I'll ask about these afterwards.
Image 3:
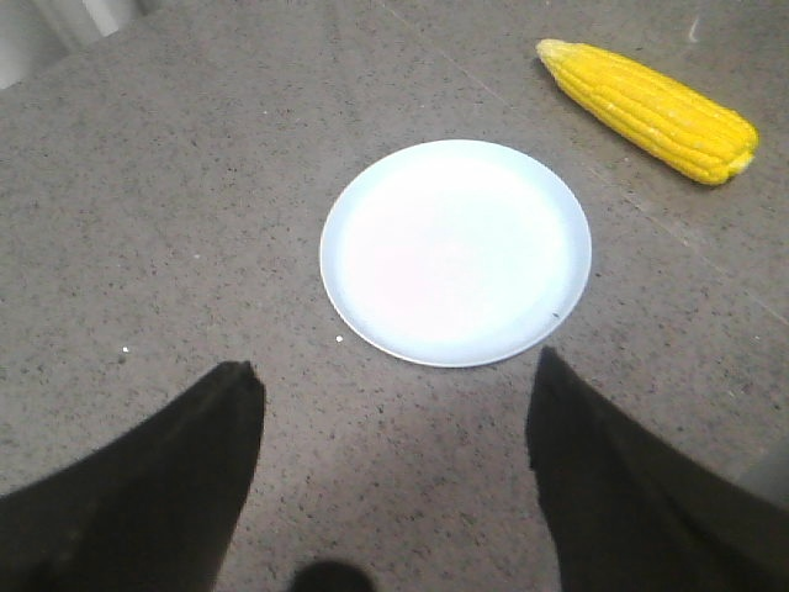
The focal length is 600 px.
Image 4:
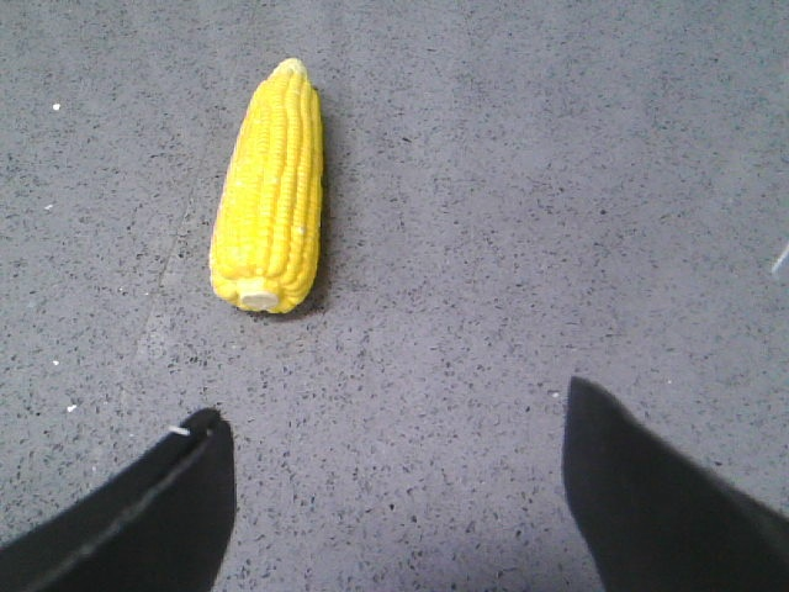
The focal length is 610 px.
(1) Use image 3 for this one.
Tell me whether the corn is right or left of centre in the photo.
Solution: right
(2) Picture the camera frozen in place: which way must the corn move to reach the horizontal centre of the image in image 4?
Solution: right
